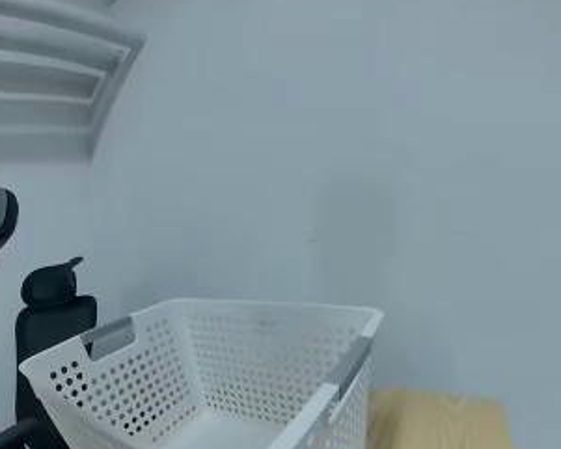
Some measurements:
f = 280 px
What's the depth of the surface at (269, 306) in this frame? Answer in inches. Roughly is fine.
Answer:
14
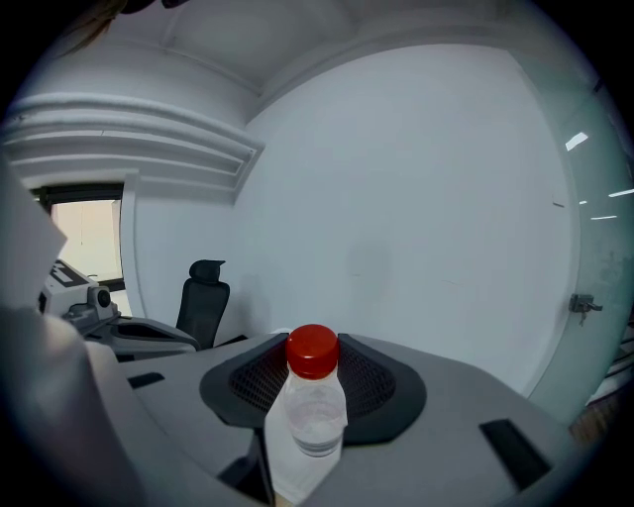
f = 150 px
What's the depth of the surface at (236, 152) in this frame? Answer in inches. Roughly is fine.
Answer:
42
